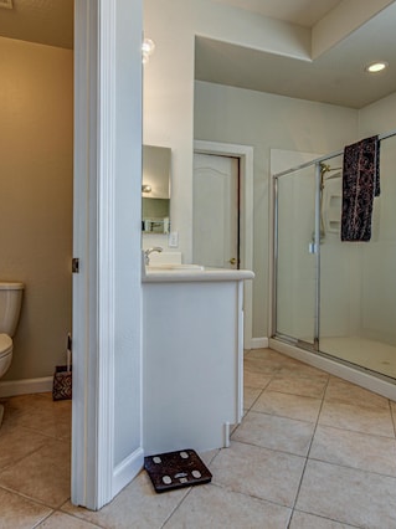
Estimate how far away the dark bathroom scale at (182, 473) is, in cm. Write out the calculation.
Edge pixels: (148, 476), (205, 464)
Physical size ≈ 24.4 cm
Size in pixels = √((205 - 148)² + (476 - 464)²) = 58 px
Focal length ≈ 350 px
Distance = focal length × physical size / size in pixels = 350 × 24.4 / 58 = 147.2 cm
